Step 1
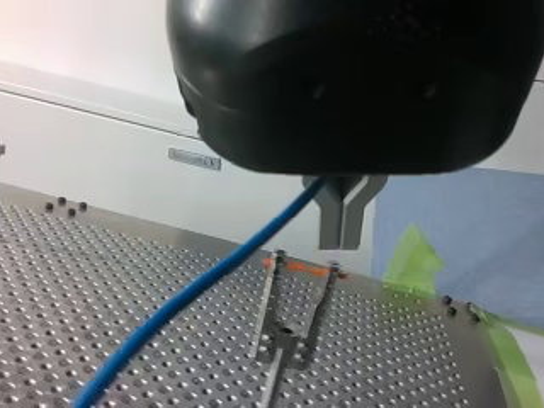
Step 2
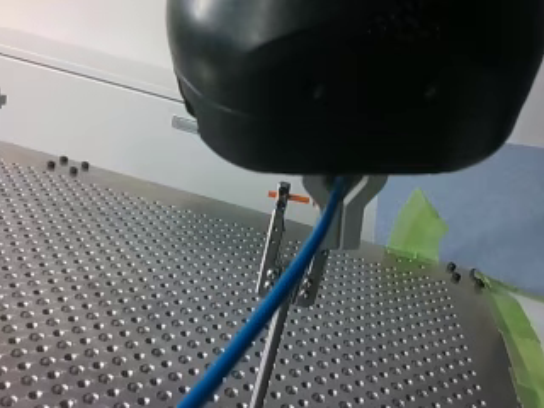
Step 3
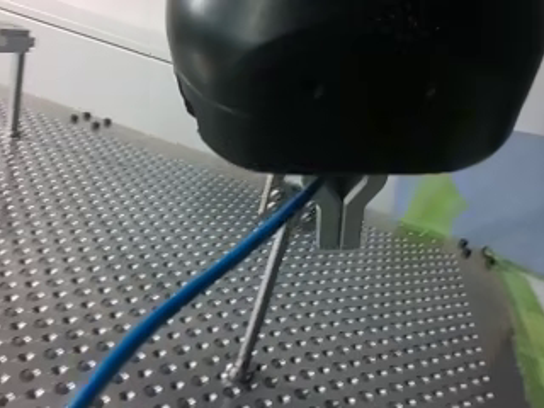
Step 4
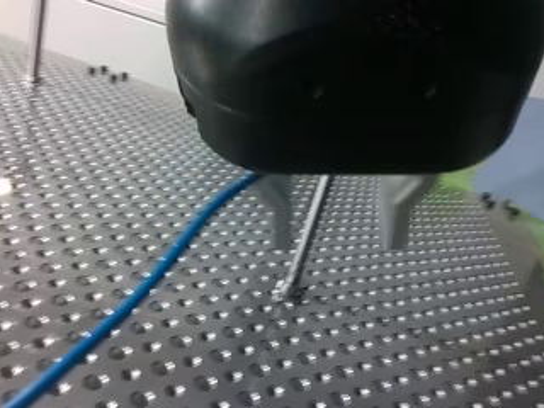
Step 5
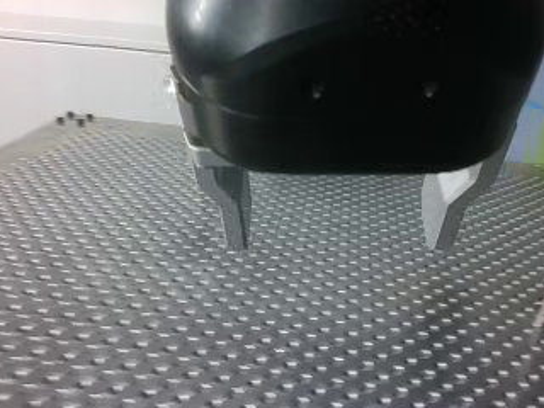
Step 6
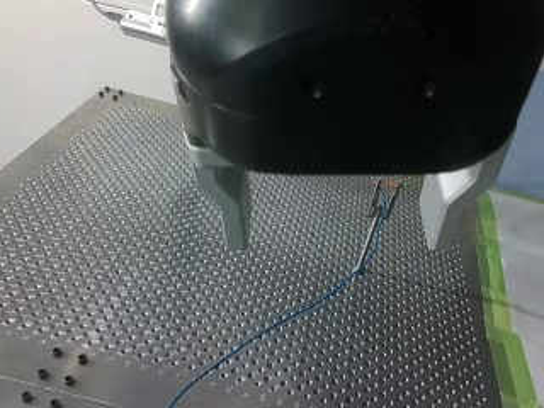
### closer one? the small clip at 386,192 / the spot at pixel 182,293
The spot at pixel 182,293

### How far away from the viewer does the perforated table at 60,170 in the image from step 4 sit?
Approximately 38.7 cm

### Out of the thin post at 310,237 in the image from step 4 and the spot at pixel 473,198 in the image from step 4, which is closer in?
The thin post at 310,237 in the image from step 4

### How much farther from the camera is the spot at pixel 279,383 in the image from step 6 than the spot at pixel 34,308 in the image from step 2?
21.1 cm

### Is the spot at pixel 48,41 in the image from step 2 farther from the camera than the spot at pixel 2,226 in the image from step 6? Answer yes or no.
Yes

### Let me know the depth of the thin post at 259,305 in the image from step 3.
Approximately 30.2 cm

